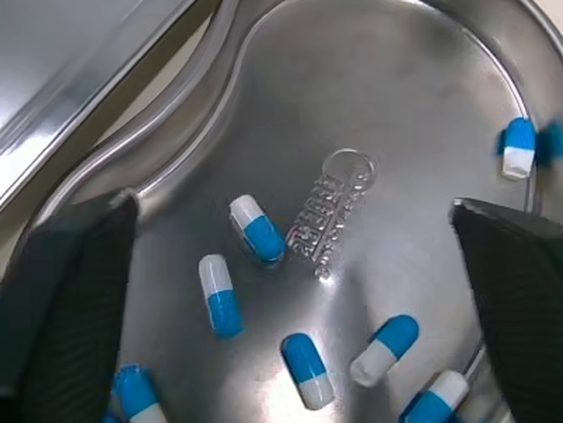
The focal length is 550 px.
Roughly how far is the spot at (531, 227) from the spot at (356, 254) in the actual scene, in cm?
Approximately 7.4 cm.

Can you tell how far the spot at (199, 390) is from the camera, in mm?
About 137 mm from the camera.

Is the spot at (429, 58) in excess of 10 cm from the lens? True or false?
True

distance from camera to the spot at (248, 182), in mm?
Roughly 158 mm from the viewpoint.

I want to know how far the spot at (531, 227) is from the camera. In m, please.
The spot at (531, 227) sits about 0.085 m away.

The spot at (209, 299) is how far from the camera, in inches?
About 5.7 in.

